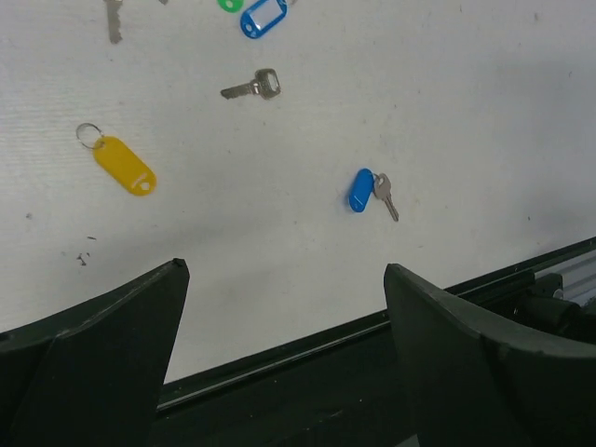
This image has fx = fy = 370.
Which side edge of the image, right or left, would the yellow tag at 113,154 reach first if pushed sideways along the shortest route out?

left

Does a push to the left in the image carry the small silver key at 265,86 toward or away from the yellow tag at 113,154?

toward

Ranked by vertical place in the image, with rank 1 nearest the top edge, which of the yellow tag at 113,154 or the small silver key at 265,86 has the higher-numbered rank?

the yellow tag

